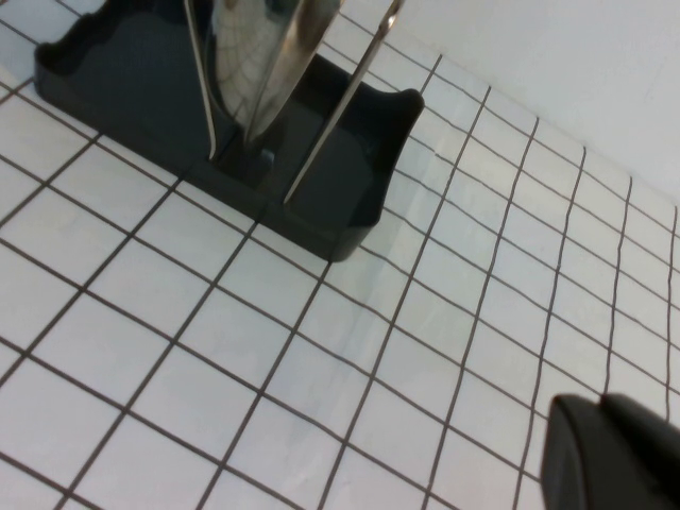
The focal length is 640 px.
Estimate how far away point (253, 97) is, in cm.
30.4
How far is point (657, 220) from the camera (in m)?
0.540
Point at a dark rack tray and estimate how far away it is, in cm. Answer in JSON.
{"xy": [121, 69], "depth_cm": 39.1}
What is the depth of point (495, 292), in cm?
42.1
